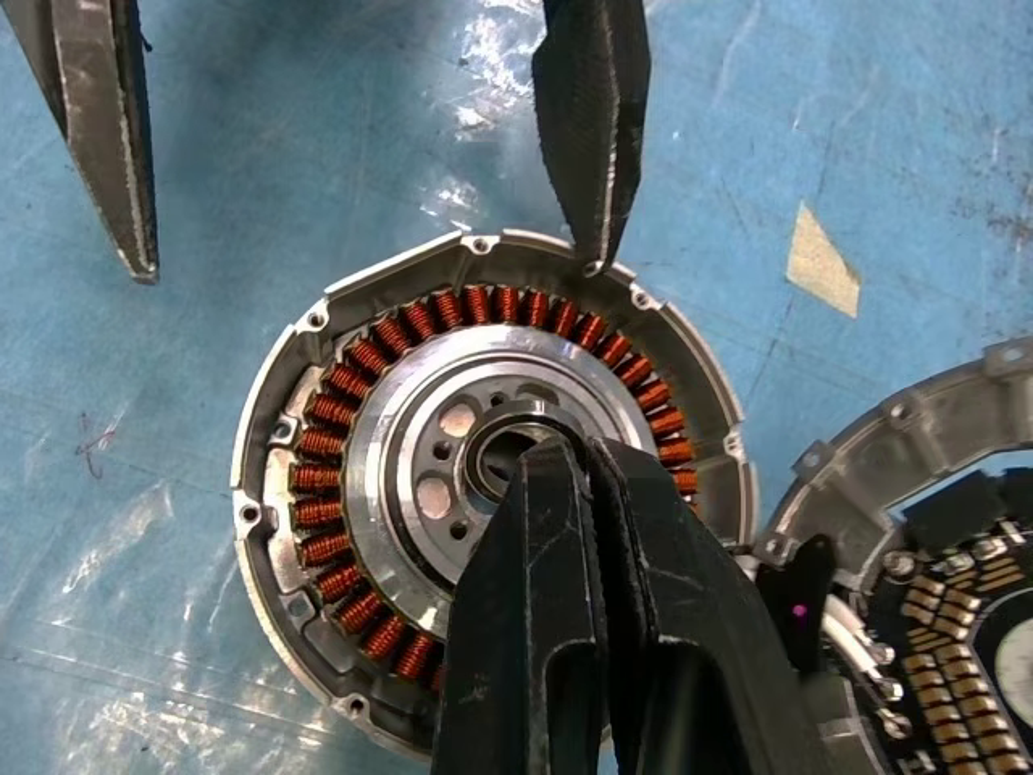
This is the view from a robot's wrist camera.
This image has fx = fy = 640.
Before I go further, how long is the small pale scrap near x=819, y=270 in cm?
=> 3.0 cm
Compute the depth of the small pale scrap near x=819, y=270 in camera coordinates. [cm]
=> 18.2 cm
